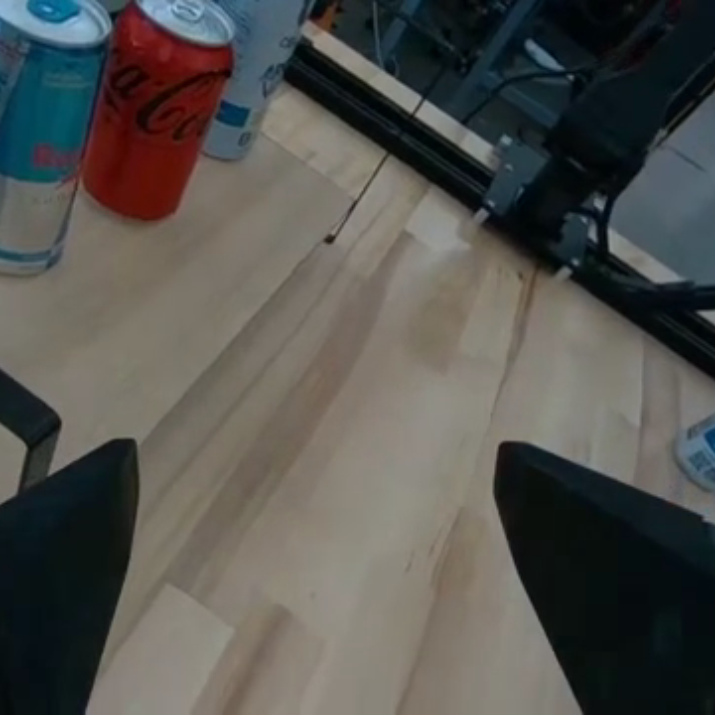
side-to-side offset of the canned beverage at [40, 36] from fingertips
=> left by 10.0 centimeters
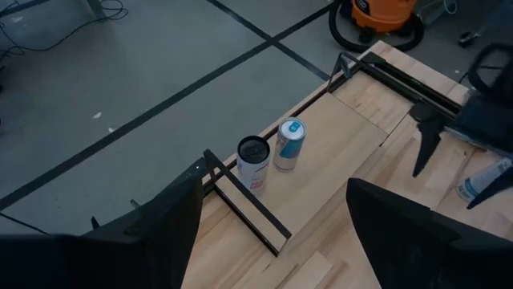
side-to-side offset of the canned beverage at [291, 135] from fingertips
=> right by 4.9 centimeters
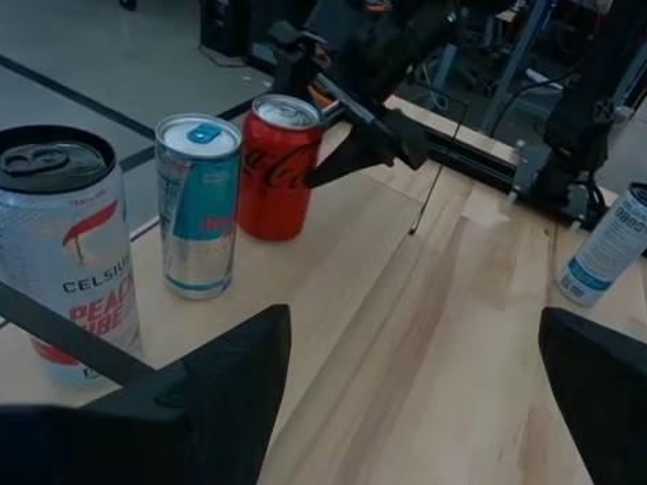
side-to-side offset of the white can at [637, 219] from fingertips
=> right by 25.5 centimeters
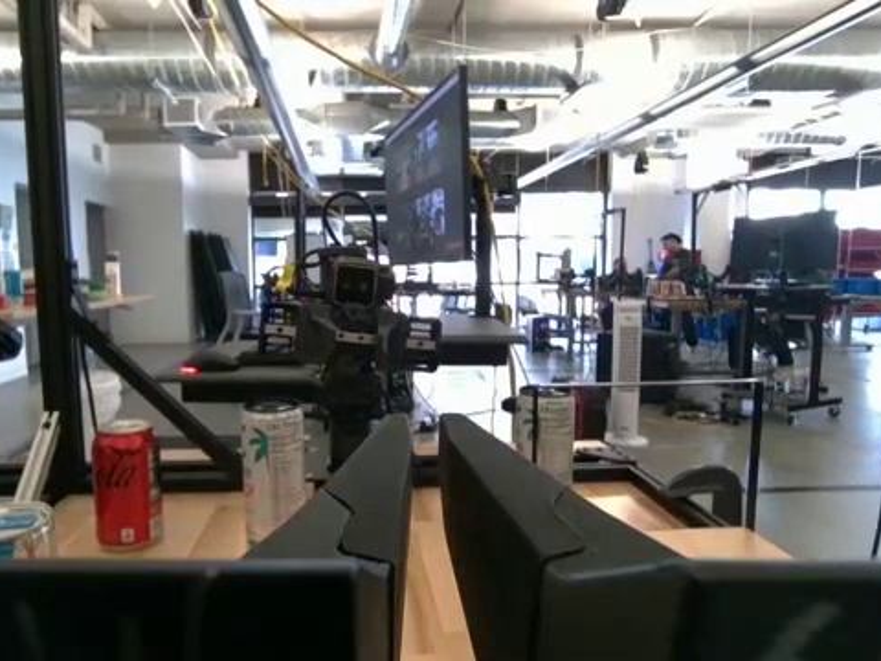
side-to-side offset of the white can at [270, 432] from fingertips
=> left by 10.3 centimeters
